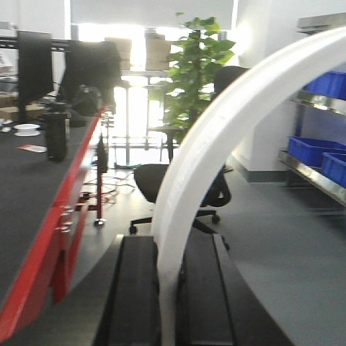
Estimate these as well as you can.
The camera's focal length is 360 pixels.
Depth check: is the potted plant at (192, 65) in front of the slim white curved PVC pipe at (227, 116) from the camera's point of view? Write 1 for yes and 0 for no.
0
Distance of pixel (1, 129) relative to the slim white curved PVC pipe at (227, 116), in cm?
roughly 181.3 cm
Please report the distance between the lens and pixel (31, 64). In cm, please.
It's about 158.9 cm away.
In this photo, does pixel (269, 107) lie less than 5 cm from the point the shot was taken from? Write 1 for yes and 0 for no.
0
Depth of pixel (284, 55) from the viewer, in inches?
Roughly 3.7 in from the viewpoint.
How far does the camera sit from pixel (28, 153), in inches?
The camera is 53.8 in from pixel (28, 153).
